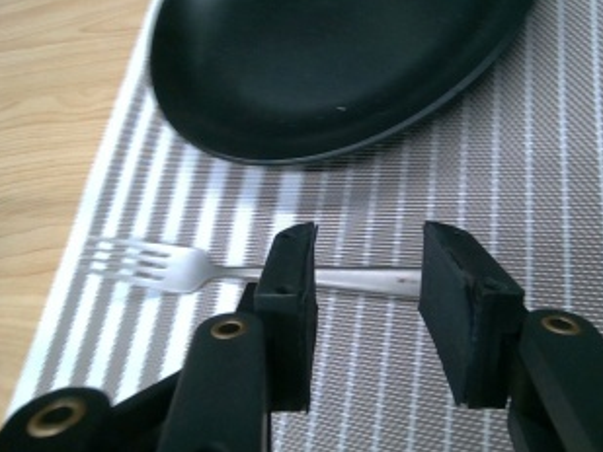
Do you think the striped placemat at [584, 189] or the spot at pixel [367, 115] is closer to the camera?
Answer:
the striped placemat at [584, 189]
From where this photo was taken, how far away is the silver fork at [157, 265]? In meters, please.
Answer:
0.227 m
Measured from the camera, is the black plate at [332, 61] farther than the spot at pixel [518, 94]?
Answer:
yes
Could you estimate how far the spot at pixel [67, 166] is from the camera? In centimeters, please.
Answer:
29.1 cm
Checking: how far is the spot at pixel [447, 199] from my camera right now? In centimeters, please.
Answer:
17.4 cm
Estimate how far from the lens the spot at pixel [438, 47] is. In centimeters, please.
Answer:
19.0 cm
